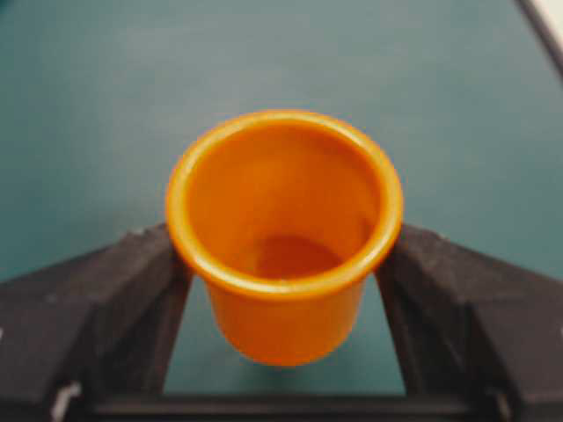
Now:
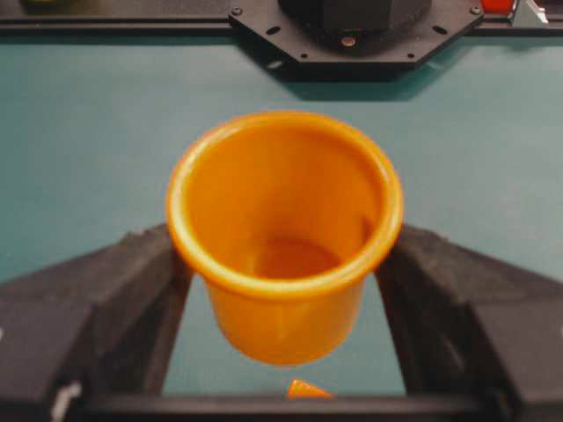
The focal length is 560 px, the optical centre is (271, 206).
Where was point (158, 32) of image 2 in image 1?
out of view
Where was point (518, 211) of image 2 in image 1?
[138, 168]
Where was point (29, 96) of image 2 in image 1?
out of view
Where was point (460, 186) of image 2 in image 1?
[62, 149]
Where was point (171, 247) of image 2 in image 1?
on the gripper
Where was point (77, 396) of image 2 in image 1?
on the gripper
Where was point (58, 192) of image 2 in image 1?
out of view
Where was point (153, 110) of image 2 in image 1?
out of view
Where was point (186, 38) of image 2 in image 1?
out of view
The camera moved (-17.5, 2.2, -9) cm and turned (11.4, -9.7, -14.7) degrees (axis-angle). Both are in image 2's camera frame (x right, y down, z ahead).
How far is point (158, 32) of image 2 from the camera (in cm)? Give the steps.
Same point in image 1: out of view, so can't triangulate
Depth ≈ 47.3 cm
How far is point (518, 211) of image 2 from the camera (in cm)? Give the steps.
Same point in image 1: (138, 168)
Lens distortion: small
Corrected for the turn = (138, 168) rotated by (-11.4, 9.7, 14.7) degrees = (234, 259)
Shift in x = 234 − 518 = -284 px
Pixels from centre = 234 − 271 = -37 px
Depth = (focal length × move right − pixels from centre × move ahead) ÷ shift = (560 × (-17.5) − (-37) × (-9)) ÷ (-284) = (-9800 − 333) ÷ (-284) = -10133 ÷ (-284) = 35.7 cm
